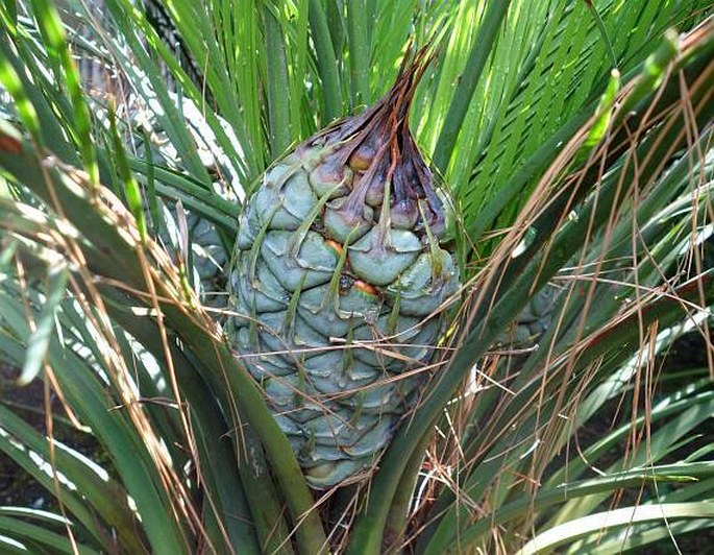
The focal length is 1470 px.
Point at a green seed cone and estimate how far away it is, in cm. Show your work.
Location: (343, 284)
Opposite edges: (318, 487), (415, 55)
Size in the image = sqrt((415 - 318)^2 + (487 - 55)^2) = 443 px
True size: about 44.0 cm
Distance from the camera = focal length * true size / size in the image = 1470 * 44.0 / 443 = 146.0 cm
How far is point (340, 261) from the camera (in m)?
1.427
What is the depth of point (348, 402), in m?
1.520
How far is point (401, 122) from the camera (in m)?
1.437
